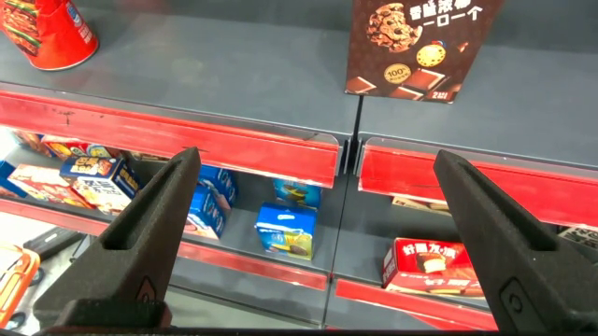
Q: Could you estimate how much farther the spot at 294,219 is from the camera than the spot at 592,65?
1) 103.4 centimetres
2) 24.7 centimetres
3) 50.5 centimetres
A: 2)
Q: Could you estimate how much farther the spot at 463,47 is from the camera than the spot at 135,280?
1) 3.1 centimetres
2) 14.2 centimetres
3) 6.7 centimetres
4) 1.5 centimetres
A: 2)
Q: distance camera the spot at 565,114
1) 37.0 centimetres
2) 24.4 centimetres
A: 2)
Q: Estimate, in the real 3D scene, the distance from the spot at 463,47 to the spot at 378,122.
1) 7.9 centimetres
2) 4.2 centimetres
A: 1)
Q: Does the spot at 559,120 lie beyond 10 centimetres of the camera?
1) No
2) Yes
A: 2)
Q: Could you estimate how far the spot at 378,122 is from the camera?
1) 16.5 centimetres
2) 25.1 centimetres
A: 2)
